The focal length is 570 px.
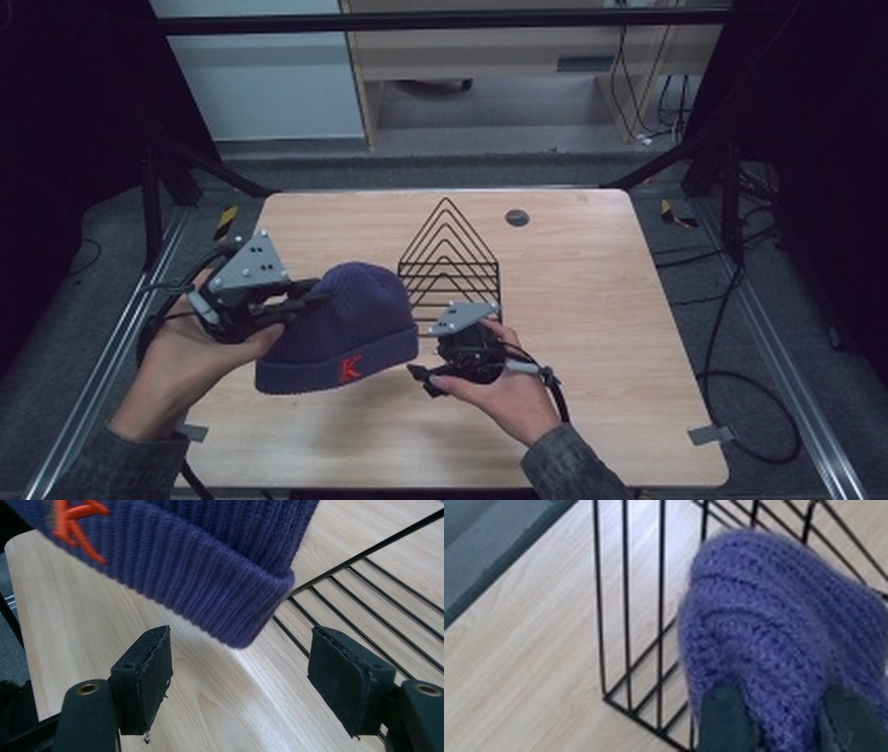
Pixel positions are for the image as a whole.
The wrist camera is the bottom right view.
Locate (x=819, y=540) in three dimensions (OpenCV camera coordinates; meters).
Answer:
(0.134, -0.074, 0.491)

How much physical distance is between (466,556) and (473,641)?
3.936 ft

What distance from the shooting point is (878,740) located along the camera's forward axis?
0.082 metres

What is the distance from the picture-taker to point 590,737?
17.11 inches

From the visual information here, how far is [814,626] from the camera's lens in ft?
0.378

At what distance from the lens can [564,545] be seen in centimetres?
59.0

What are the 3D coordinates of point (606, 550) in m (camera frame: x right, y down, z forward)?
(-0.056, -0.071, 0.566)

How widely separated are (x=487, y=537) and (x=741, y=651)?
1.674m

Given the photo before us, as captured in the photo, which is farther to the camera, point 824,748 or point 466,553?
point 466,553

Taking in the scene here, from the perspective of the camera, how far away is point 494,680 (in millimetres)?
503

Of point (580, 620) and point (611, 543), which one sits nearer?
point (580, 620)

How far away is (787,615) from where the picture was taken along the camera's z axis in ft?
0.371

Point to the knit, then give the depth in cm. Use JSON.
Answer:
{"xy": [783, 633], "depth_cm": 10.9}

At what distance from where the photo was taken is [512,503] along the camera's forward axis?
1744 millimetres

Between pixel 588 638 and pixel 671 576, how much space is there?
9.3 cm

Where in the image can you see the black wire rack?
(645,568)

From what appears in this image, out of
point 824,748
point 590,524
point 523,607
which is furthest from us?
point 590,524

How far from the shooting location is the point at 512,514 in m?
1.715

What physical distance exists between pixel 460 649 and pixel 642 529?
20.4cm
